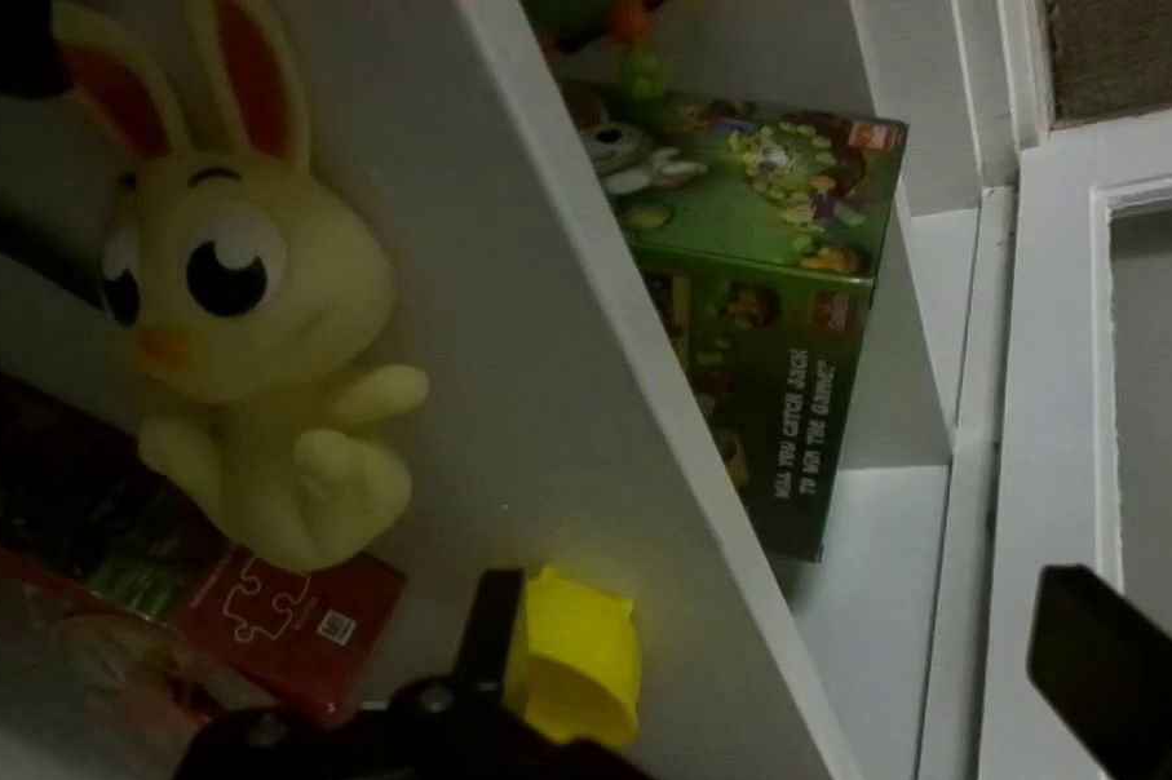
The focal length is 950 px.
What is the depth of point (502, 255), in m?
0.199
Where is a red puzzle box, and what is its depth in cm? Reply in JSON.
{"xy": [291, 620], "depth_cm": 29.6}
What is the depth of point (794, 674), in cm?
30.3
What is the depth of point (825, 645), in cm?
53.8
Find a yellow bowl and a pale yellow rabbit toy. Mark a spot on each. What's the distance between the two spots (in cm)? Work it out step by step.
Yellow bowl: at (582, 646), depth ≈ 26.5 cm
Pale yellow rabbit toy: at (278, 297), depth ≈ 18.1 cm
Offset across the image ≈ 9.9 cm
Depth offset = 26.5 - 18.1 = 8.4 cm
Distance = √(offset across the image² + depth offset²) = √(9.9² + 8.4²) = 13.0 cm
